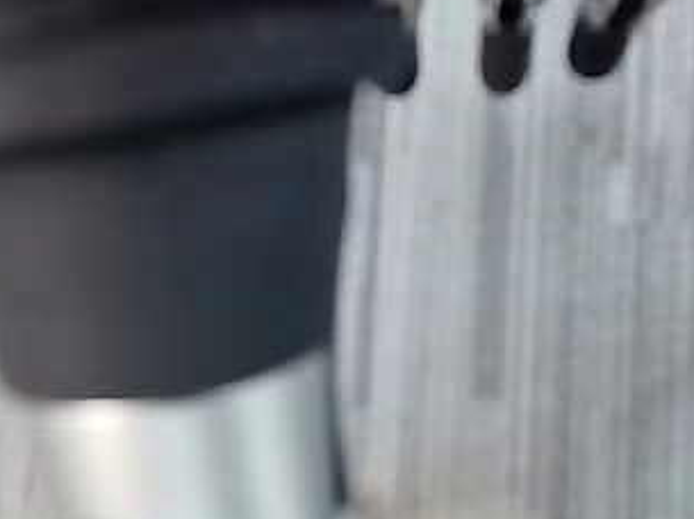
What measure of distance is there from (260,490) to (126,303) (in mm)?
42

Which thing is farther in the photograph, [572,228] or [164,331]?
[572,228]

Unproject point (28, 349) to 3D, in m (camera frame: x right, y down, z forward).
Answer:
(-0.055, 0.015, 0.122)

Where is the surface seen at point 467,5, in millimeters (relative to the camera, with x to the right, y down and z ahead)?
(111, -236, 620)

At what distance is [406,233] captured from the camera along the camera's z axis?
63.1cm

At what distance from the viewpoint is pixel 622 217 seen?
54.8 centimetres

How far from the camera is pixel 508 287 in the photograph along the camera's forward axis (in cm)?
58.5

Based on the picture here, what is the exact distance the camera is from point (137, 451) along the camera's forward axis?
12.4 cm

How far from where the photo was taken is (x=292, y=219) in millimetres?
114

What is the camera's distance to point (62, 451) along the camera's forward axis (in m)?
0.13

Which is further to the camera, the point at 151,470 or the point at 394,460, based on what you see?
the point at 394,460

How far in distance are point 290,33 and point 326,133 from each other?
0.060ft

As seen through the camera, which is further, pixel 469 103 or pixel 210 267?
pixel 469 103

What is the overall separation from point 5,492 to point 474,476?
22.70 inches

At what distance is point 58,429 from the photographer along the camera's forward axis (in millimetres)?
127

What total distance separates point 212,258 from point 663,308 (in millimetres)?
501

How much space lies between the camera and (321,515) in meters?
0.13

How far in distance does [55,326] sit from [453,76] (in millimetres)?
554

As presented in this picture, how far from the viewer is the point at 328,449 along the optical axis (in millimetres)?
134

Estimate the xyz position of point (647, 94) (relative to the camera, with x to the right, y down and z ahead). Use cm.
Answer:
(24.8, -13.7, 54.7)
